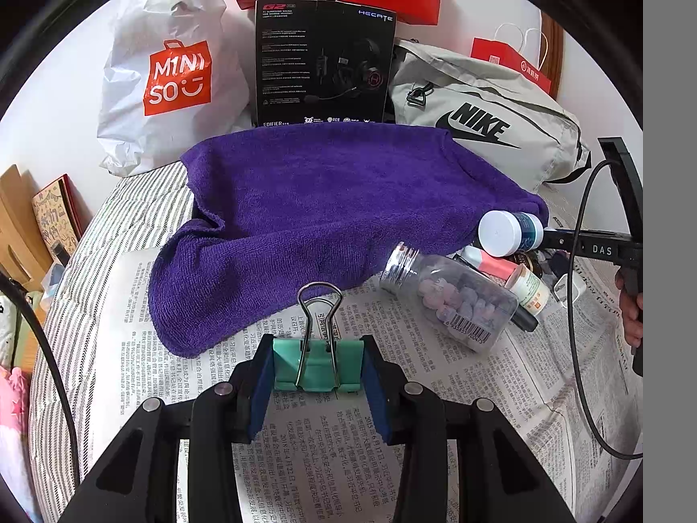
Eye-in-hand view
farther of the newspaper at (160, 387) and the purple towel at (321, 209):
the purple towel
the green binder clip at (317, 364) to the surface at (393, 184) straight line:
197 millimetres
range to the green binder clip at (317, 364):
105 millimetres
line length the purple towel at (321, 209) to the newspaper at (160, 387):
167 millimetres
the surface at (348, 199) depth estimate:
203 millimetres
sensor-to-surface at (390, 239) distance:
141 millimetres
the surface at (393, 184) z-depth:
228 millimetres
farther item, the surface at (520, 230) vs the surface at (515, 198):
the surface at (515, 198)
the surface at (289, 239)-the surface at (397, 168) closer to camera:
the surface at (289, 239)
